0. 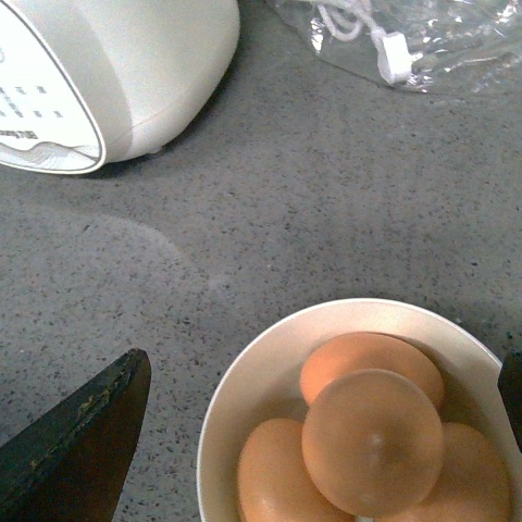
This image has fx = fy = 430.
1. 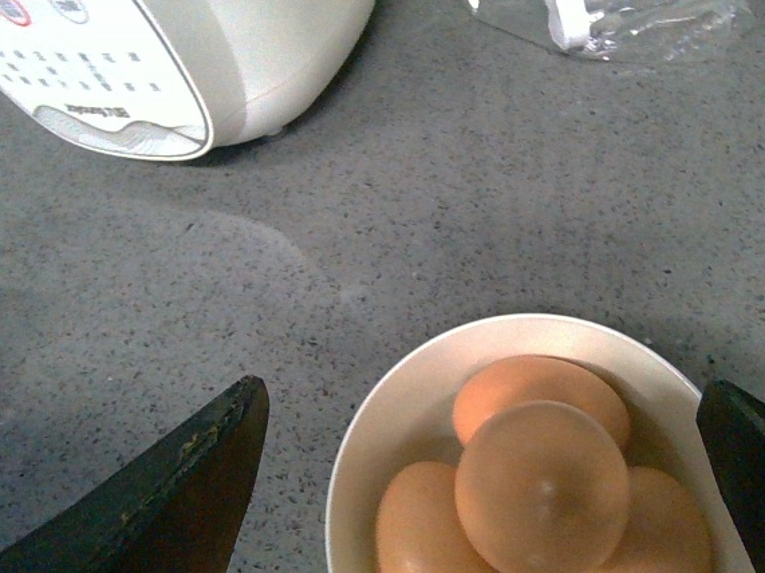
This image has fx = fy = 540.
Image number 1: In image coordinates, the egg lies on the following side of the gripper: right.
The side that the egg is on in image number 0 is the right.
